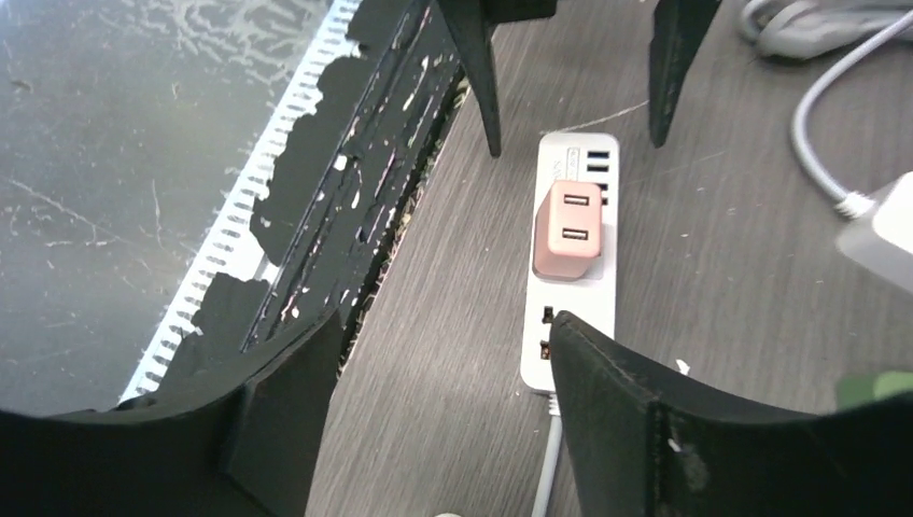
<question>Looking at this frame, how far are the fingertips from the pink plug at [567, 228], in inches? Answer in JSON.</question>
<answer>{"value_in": 3.9}</answer>
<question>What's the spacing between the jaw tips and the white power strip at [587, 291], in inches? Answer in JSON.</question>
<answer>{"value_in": 5.3}</answer>
